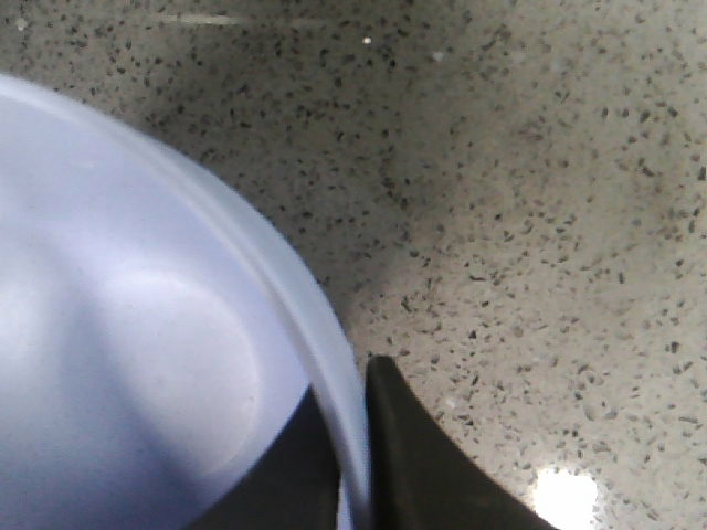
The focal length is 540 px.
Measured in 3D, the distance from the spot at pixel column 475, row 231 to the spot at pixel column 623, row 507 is 8.7cm.
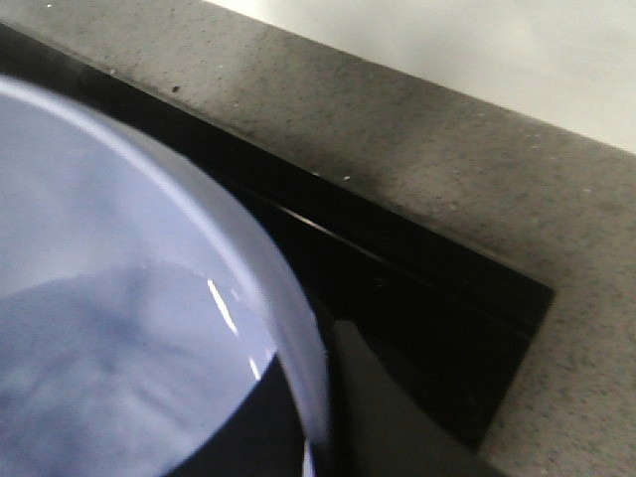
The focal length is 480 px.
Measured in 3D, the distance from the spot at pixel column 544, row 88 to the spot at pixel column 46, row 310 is 30.1cm.
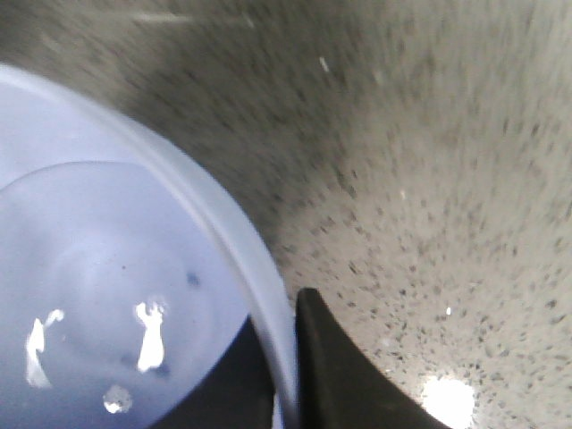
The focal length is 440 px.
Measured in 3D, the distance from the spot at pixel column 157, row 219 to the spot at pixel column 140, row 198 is 0.9cm.
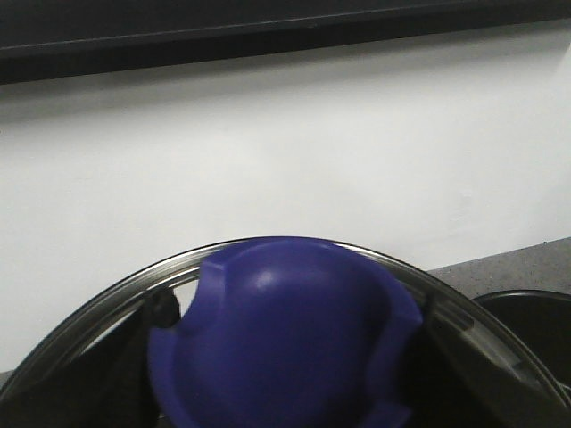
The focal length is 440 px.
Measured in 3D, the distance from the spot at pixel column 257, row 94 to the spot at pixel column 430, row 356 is 32.5cm.
